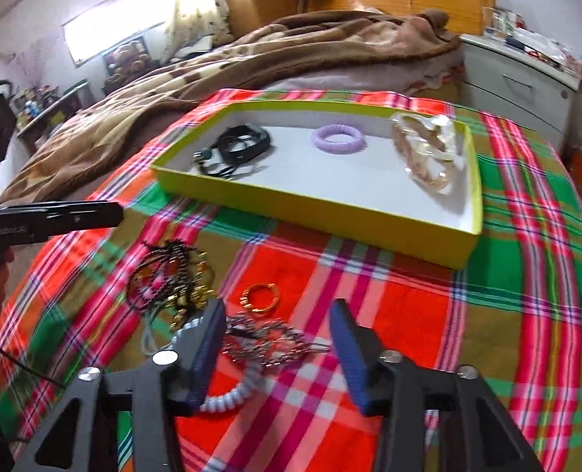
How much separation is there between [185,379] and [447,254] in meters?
0.144

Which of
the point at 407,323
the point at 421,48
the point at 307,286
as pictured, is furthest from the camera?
the point at 421,48

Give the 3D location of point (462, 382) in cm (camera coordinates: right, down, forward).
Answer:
(5.4, 4.5, 6.1)

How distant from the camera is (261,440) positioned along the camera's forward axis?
0.100 metres

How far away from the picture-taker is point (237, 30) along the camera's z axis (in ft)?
5.911

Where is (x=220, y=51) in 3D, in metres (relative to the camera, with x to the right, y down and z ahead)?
(-0.297, -0.818, 0.948)

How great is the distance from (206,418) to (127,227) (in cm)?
19.1

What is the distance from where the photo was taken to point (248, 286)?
0.160 m

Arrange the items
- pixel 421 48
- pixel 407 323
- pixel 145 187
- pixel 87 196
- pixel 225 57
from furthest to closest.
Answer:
pixel 225 57 > pixel 421 48 > pixel 87 196 > pixel 145 187 > pixel 407 323

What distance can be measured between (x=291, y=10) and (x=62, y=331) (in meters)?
2.182

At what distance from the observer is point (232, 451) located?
95 millimetres

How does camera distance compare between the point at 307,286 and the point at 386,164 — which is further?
the point at 386,164

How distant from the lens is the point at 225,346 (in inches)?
5.22

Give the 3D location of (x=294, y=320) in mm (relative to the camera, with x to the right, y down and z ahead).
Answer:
(2, 46, 142)

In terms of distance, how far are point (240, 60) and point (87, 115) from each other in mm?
972

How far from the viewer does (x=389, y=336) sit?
0.125 meters

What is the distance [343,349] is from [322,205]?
0.087 meters

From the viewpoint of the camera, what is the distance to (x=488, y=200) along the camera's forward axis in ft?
0.573

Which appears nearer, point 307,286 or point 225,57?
point 307,286

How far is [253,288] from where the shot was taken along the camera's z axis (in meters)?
0.158

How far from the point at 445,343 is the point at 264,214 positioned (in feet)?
0.478

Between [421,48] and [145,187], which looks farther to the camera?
[421,48]

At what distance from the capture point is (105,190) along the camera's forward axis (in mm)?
282
